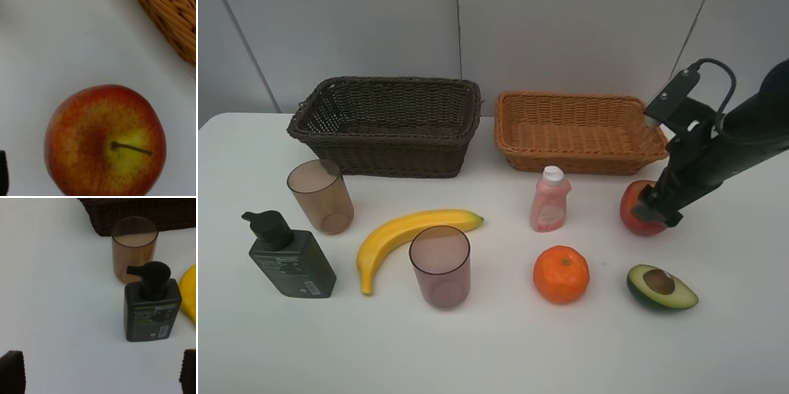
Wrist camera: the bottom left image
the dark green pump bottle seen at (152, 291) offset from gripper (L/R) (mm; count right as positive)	64
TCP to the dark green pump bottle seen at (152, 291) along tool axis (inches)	4.8
